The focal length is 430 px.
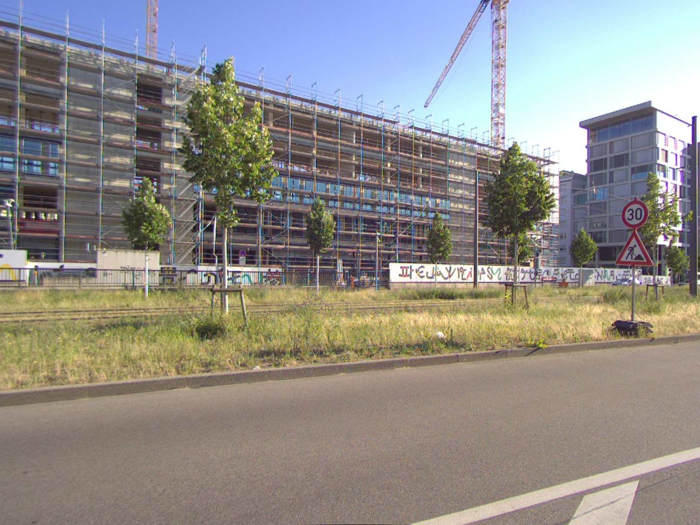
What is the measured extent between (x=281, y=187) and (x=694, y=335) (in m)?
41.6

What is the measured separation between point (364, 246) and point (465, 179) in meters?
19.8

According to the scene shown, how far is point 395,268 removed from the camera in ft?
158

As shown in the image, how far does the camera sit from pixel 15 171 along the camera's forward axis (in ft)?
118

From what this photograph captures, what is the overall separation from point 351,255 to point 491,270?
63.1 feet

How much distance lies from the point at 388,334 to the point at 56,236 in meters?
38.5

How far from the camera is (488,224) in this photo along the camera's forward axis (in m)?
14.9

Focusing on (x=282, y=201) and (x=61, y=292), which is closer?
(x=61, y=292)

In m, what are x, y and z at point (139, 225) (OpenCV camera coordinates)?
(-10.44, -1.80, 21.67)

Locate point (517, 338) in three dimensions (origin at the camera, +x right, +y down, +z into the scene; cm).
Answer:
(313, 137, 796)

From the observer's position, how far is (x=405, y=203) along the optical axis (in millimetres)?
56550

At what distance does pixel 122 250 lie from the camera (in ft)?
114

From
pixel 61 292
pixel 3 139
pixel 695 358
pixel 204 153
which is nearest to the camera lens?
pixel 695 358

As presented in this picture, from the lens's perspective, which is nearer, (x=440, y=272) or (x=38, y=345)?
(x=38, y=345)

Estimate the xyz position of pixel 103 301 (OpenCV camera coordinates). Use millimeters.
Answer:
(-10062, 1528, 17826)

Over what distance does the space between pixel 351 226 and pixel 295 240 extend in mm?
7739

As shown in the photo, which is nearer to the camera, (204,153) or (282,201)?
(204,153)

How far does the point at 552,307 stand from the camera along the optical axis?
13.1 meters

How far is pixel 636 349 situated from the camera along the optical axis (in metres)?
8.04

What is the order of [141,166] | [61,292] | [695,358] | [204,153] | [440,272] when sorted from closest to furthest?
[695,358], [204,153], [61,292], [141,166], [440,272]

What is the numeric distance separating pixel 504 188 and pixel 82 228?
3748 cm

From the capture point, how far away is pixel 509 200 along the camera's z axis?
48.4 feet

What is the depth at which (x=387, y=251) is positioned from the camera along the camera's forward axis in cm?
5576
